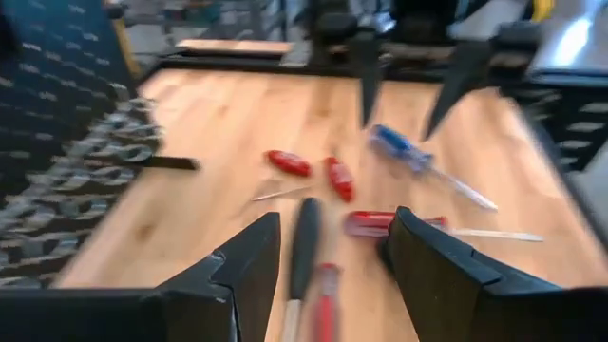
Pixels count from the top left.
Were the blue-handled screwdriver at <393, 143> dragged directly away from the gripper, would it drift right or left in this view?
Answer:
right
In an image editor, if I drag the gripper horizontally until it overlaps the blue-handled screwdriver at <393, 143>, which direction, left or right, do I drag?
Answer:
right
